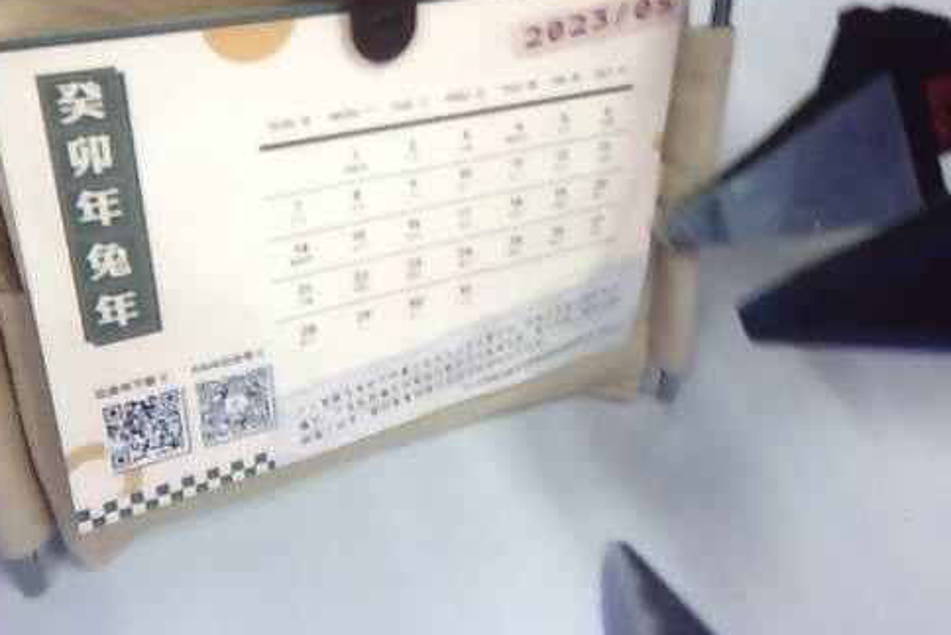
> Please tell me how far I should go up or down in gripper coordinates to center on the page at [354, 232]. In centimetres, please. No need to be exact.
Go 3 cm down.
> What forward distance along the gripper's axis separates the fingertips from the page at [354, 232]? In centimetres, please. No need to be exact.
Around 11 cm to go.
